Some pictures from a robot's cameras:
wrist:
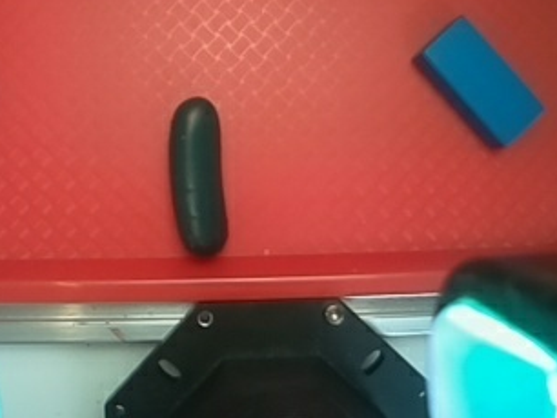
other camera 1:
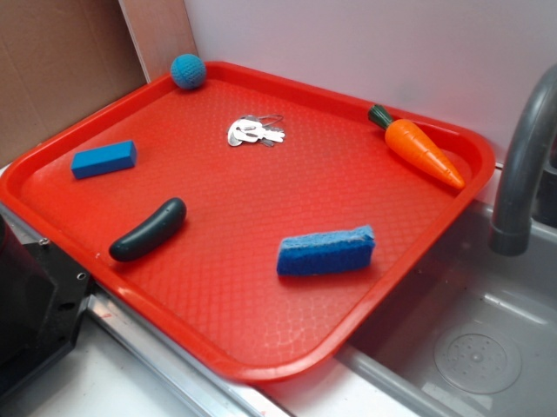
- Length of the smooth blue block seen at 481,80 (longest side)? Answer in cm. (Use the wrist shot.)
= 6.3
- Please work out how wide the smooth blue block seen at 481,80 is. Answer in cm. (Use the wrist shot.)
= 3.4
